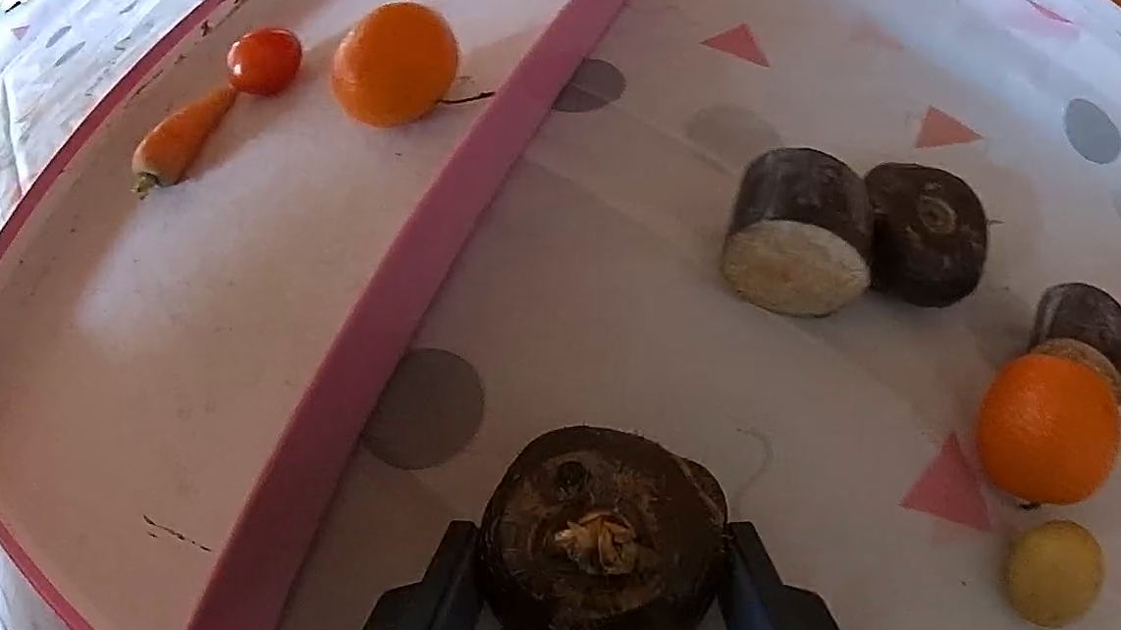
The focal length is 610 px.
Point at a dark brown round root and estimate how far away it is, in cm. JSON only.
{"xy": [604, 533], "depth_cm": 9.7}
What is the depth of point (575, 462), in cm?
10.7
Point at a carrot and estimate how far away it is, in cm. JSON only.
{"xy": [173, 143], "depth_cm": 16.3}
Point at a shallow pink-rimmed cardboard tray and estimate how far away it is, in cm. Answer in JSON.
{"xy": [151, 383], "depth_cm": 13.8}
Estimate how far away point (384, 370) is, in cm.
13.0
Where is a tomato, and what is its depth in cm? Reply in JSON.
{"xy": [266, 59], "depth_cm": 17.6}
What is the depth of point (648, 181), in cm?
16.5
